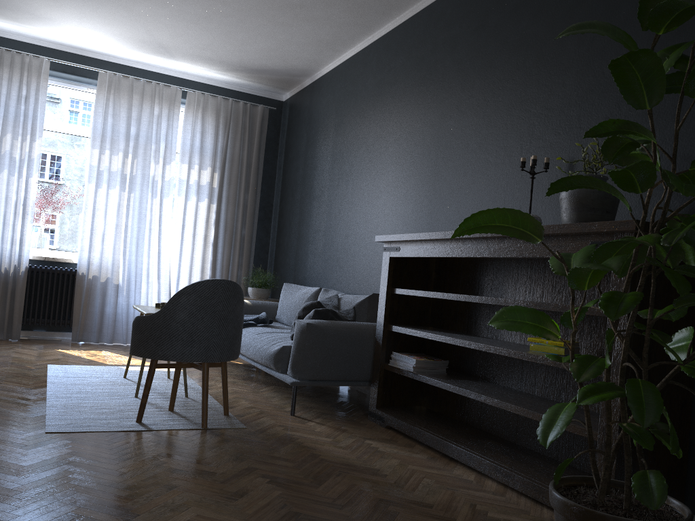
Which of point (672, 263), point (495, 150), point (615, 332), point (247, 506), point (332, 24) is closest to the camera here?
point (615, 332)

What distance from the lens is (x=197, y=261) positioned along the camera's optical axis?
21.6ft

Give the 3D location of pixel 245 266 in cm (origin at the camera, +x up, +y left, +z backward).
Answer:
(4, 116, -681)

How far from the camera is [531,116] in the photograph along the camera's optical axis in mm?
3351

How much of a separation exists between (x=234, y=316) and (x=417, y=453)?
4.03 feet

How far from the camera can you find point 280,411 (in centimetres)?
382

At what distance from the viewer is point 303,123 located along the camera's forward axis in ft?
21.5

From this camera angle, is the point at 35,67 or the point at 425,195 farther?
the point at 35,67

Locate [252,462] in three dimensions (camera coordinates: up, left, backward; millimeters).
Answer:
(-873, 430, -2732)

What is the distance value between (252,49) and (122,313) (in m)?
2.96

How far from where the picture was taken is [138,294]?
627 centimetres

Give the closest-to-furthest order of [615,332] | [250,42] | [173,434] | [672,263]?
[615,332]
[672,263]
[173,434]
[250,42]

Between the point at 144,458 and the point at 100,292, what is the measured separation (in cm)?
389

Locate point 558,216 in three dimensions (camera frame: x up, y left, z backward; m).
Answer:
(0.28, -1.09, -3.10)

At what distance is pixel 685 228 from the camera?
1.76 meters

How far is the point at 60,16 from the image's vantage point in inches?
213

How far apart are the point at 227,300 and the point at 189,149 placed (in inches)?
148

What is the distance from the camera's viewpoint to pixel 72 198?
21.0 ft

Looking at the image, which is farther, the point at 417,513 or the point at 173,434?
the point at 173,434

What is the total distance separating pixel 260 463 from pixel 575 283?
1.71 metres

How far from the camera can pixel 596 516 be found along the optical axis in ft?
5.22

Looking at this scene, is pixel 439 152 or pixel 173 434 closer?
pixel 173 434

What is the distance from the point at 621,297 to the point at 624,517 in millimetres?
606
